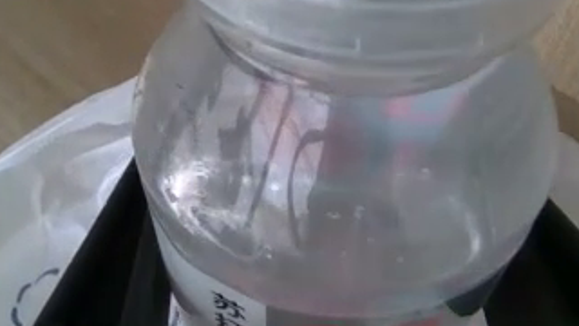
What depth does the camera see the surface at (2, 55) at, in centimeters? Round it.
The camera is 31 cm from the surface at (2, 55).

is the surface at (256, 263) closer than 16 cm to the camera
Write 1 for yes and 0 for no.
1

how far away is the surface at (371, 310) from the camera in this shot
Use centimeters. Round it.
Somewhere near 7 cm.

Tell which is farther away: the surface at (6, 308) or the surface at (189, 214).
The surface at (6, 308) is the farther one.

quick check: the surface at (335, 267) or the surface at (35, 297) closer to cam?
The surface at (335, 267).

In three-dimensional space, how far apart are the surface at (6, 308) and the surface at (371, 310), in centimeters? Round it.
That's roughly 14 cm.

